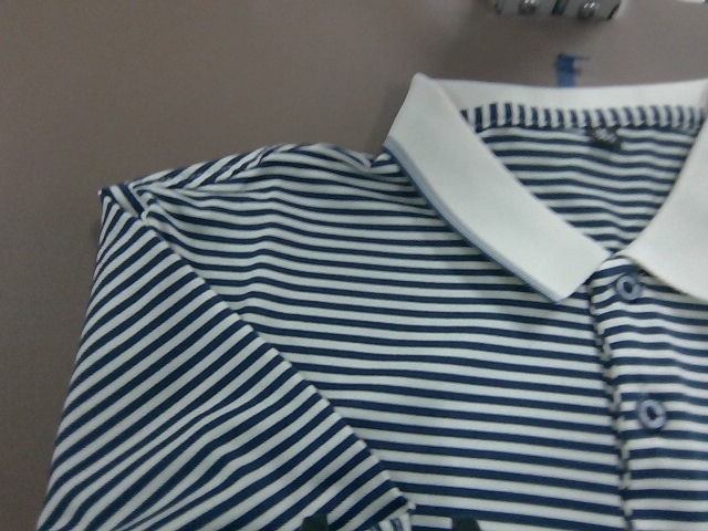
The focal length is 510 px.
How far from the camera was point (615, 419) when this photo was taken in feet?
0.606

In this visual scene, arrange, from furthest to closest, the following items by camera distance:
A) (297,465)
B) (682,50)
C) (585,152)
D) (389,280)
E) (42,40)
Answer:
(682,50) > (42,40) > (585,152) > (389,280) > (297,465)

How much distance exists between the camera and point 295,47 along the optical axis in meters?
0.263

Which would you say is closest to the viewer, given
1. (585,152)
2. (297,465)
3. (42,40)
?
(297,465)

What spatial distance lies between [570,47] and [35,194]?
271 millimetres

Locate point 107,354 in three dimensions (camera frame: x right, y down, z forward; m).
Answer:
(-0.086, 0.030, 0.180)

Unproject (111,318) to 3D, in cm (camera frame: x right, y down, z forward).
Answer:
(-8.8, 1.8, 18.6)

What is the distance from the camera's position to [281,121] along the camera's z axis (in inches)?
9.53

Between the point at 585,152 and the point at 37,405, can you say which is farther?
the point at 585,152

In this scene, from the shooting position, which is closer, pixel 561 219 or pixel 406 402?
pixel 406 402

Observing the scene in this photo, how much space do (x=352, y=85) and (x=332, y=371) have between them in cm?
14.4

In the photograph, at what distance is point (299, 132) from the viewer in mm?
240

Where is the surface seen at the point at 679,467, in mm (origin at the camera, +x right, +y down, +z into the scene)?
(112, 69, 177)

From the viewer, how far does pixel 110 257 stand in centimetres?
19.7

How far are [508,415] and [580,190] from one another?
10.7cm

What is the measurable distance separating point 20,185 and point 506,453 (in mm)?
221

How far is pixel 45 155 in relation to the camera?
22.5 cm

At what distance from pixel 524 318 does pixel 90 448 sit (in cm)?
16.2

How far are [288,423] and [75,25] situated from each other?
22.8 centimetres

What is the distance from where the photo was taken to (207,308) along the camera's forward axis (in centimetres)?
19.0

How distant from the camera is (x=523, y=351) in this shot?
0.643ft

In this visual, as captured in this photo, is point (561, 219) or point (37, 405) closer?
point (37, 405)

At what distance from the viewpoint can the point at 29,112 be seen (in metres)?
0.234
